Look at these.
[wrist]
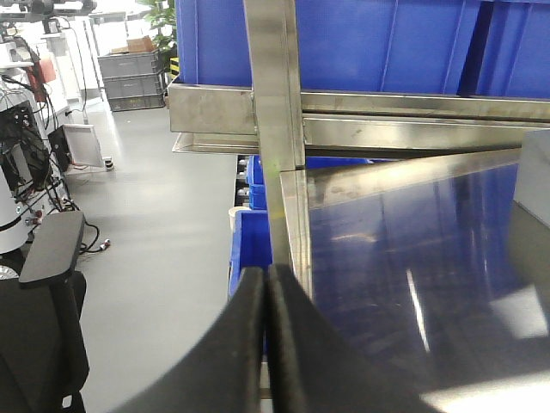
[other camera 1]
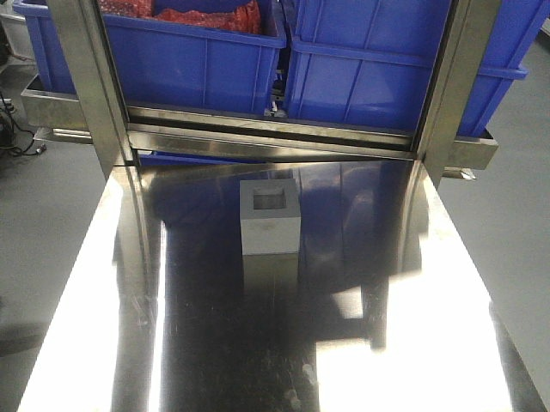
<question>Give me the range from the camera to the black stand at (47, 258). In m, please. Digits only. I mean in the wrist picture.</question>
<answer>0.702</answer>
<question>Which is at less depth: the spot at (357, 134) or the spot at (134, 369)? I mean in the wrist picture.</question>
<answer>spot at (357, 134)</answer>
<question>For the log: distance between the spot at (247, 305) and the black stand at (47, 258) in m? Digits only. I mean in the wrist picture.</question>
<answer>0.711</answer>
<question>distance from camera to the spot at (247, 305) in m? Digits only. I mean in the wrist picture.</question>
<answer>0.093</answer>
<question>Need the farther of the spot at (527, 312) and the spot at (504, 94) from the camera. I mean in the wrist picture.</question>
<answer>spot at (504, 94)</answer>
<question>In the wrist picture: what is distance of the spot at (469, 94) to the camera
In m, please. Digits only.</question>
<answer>0.717</answer>
